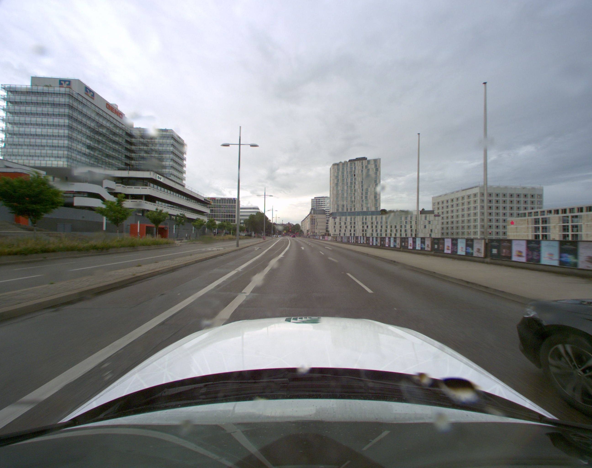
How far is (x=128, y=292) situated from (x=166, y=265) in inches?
189

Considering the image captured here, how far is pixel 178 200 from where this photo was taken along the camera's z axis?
243 ft

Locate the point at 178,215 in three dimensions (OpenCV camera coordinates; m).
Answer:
(-41.66, -5.73, 75.88)

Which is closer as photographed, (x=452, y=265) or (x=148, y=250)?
(x=452, y=265)

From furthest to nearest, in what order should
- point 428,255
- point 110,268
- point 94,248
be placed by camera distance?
point 94,248, point 428,255, point 110,268

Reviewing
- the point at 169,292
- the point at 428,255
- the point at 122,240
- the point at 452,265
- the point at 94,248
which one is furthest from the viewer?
the point at 122,240

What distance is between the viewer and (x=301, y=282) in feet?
24.4

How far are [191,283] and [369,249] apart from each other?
734 inches

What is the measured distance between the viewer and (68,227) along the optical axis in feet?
127

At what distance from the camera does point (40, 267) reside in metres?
12.7

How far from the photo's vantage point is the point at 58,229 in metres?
37.2

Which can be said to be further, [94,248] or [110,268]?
[94,248]

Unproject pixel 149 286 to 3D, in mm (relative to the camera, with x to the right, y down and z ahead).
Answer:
(-4755, 1684, 6977)

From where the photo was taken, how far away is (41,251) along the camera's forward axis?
15470mm

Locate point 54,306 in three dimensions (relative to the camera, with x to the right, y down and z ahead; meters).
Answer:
(-5.56, 1.64, 5.02)

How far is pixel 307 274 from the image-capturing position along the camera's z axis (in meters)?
9.04

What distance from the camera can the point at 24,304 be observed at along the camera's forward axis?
470 cm

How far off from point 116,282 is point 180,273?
2630 mm

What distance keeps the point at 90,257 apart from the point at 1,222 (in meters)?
21.9

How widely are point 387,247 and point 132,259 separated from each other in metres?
20.9

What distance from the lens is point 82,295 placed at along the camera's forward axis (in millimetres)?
5733

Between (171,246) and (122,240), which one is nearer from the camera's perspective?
(122,240)

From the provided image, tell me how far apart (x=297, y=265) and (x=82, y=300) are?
798 centimetres
